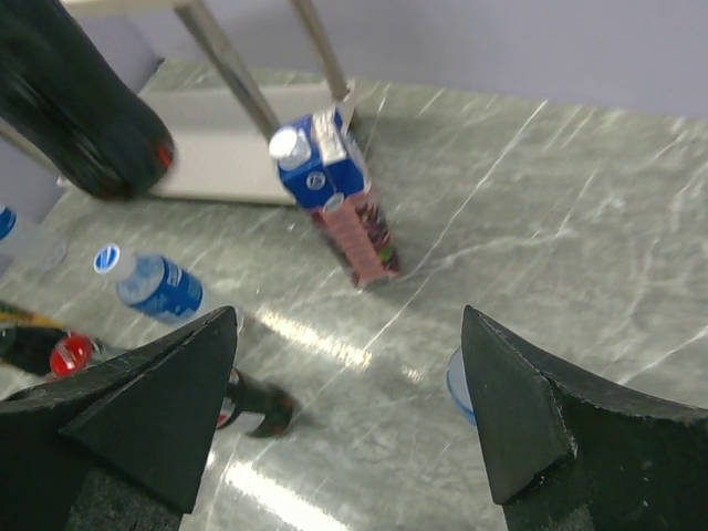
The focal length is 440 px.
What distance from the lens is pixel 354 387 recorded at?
1.656 ft

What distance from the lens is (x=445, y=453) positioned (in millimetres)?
448

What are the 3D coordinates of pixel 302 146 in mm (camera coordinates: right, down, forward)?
(-50, -98, 365)

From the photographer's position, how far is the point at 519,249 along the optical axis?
20.50 inches

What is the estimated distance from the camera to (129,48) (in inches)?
34.93

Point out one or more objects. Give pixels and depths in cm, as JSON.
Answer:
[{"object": "juice carton", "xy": [343, 194], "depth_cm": 38.9}]

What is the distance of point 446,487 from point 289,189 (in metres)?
0.329

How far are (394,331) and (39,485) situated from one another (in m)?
0.469

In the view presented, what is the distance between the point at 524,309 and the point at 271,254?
345 mm

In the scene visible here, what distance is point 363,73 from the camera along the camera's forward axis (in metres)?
0.717

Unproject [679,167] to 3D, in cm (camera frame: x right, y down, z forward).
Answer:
(37.5, -11.3, 50.8)

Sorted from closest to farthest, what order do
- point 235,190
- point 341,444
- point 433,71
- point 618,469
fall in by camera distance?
point 618,469
point 341,444
point 235,190
point 433,71

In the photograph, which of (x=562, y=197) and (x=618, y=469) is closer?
(x=618, y=469)

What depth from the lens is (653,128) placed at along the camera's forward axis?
539mm

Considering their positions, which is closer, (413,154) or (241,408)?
(241,408)

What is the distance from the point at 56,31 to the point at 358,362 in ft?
1.369

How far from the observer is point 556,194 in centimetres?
53.8

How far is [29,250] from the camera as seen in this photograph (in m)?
0.702
